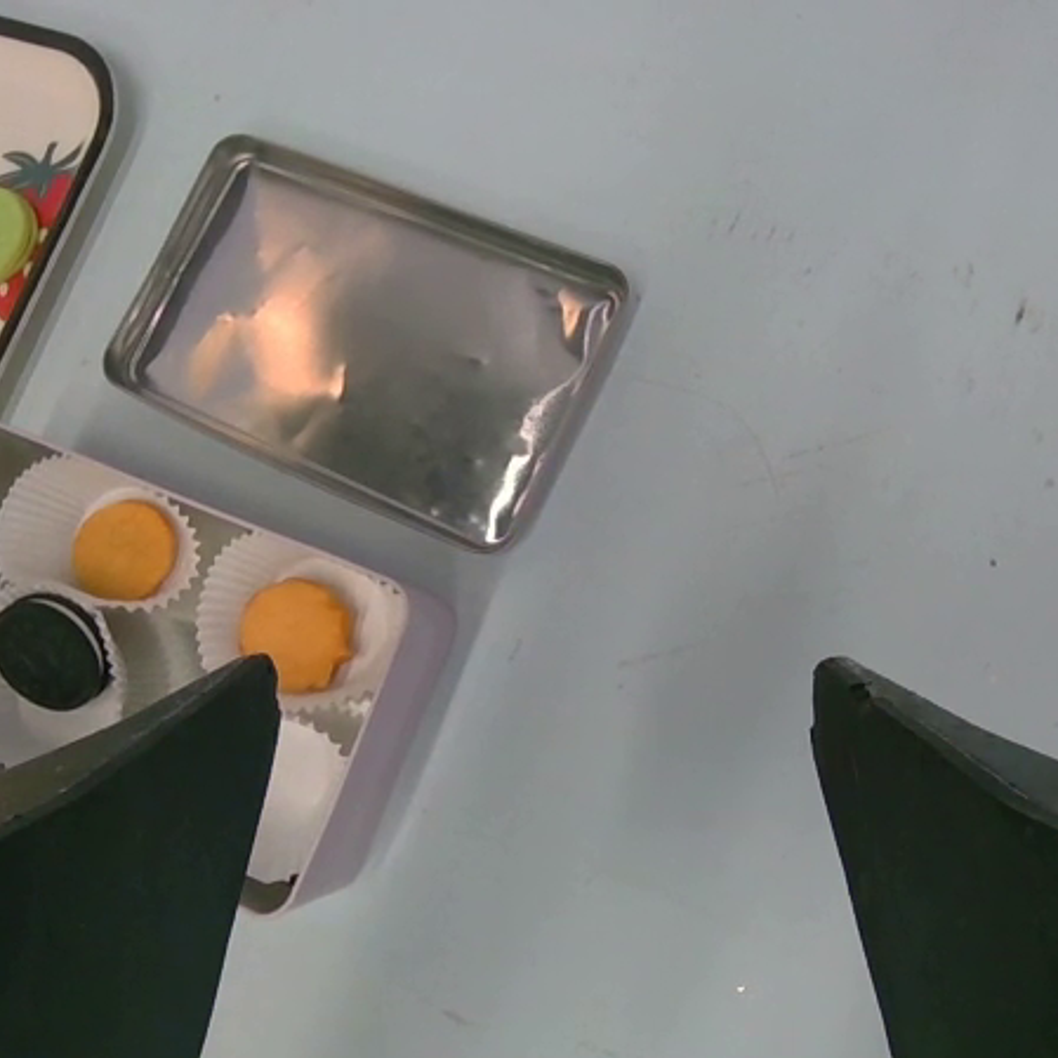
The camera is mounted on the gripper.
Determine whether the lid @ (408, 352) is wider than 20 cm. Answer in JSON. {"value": false}
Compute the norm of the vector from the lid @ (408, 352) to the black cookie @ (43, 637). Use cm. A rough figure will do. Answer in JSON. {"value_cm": 17}
